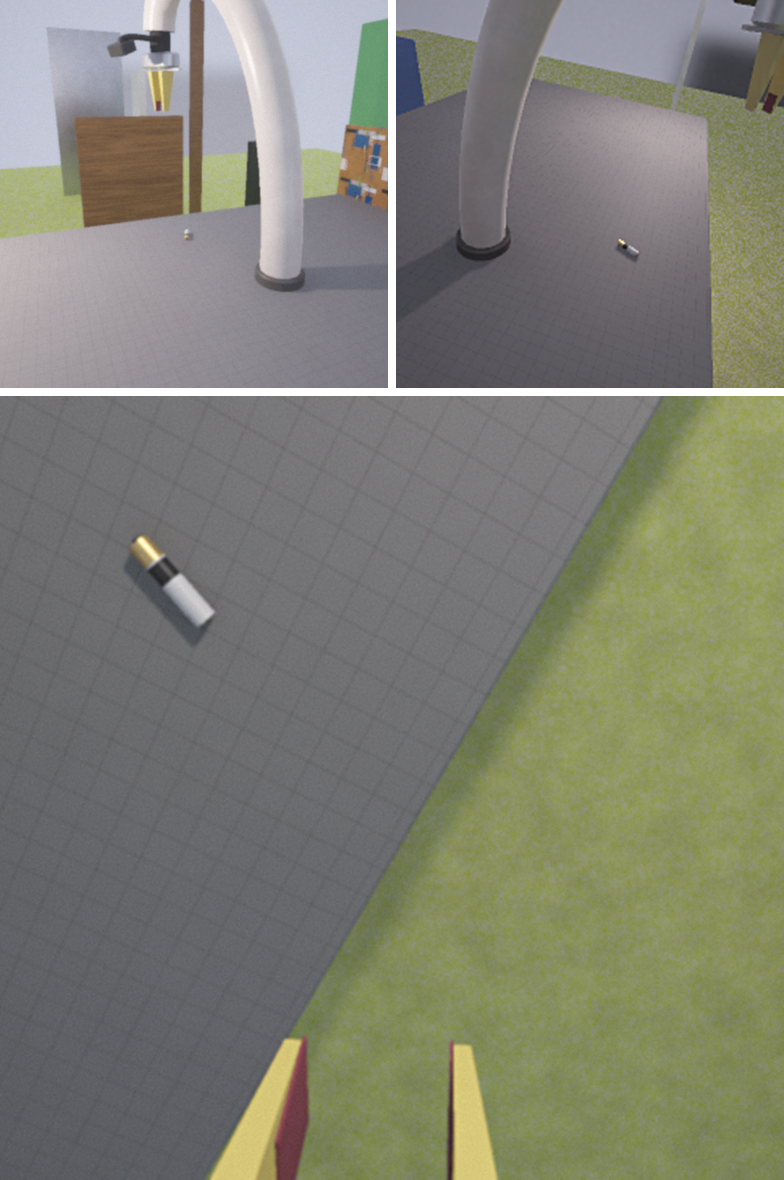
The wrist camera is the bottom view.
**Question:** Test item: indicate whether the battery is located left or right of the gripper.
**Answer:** Left

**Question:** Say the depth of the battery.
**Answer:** 390 mm

